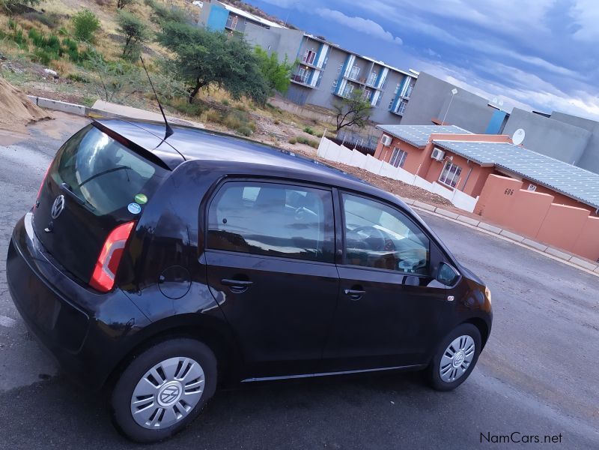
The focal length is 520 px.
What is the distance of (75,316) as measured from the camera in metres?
2.87

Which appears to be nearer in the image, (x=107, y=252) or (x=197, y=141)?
(x=107, y=252)

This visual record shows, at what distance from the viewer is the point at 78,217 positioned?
3090 millimetres

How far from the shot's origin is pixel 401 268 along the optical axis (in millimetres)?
4117

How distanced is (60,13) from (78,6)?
1179cm

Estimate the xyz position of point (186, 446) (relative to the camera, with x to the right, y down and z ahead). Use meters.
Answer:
(-0.69, 1.36, 3.21)

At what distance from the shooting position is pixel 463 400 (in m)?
4.85

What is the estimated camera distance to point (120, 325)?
280 cm

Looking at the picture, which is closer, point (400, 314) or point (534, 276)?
point (400, 314)

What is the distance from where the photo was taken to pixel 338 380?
435 cm

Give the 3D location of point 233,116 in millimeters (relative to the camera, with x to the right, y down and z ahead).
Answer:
(-4488, -7328, 35344)

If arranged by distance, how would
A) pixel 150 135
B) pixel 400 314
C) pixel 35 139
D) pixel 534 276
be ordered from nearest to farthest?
1. pixel 150 135
2. pixel 400 314
3. pixel 35 139
4. pixel 534 276

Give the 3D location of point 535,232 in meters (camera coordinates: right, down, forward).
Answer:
(9.47, 0.29, 20.92)

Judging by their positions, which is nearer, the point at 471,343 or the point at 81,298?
the point at 81,298

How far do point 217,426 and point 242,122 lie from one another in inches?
1288

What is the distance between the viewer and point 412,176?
2788 cm

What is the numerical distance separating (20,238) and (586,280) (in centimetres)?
1407

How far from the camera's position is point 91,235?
2.97 meters

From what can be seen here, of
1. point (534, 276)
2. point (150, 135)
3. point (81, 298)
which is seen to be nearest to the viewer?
point (81, 298)

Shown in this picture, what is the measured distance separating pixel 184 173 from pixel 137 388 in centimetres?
125

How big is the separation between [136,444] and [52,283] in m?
1.07

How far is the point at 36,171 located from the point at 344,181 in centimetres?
637

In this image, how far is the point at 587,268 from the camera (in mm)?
15906
